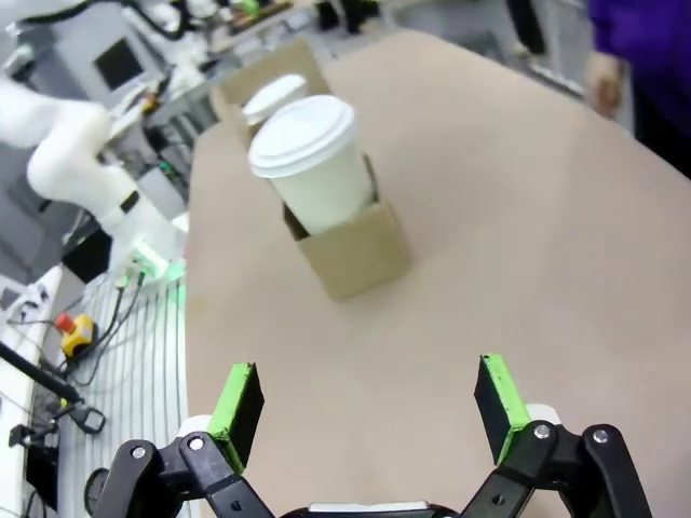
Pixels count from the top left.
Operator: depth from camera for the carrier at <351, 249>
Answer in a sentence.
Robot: The picture puts the carrier at <351, 249> at a depth of 348mm.
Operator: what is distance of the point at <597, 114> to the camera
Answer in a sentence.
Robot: The picture puts the point at <597, 114> at a depth of 415mm.
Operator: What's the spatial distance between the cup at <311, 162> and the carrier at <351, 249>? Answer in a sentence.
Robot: The vector from the cup at <311, 162> to the carrier at <351, 249> has a length of 99mm.
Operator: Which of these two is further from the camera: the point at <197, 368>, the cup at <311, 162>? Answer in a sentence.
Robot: Of the point at <197, 368> and the cup at <311, 162>, the camera is farther from the point at <197, 368>.
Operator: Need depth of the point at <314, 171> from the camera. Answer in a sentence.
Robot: The depth of the point at <314, 171> is 283mm.
